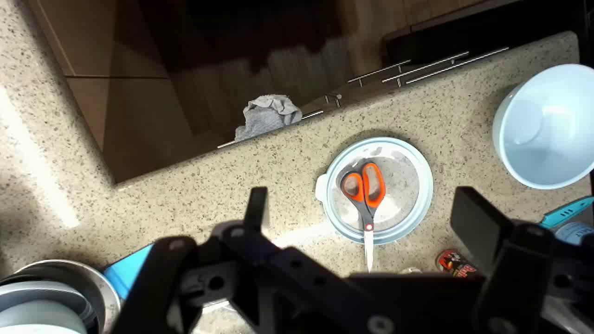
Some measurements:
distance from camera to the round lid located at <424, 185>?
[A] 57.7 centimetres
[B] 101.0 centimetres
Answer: A
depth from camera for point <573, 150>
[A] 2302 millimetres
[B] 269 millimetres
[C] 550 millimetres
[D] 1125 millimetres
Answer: C
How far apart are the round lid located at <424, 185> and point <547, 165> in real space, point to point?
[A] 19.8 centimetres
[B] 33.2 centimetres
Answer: A
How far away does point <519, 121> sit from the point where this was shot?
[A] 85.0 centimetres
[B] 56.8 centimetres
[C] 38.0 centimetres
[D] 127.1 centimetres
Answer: B
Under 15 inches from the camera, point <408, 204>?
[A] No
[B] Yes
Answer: A
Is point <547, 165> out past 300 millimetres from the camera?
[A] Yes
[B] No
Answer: A
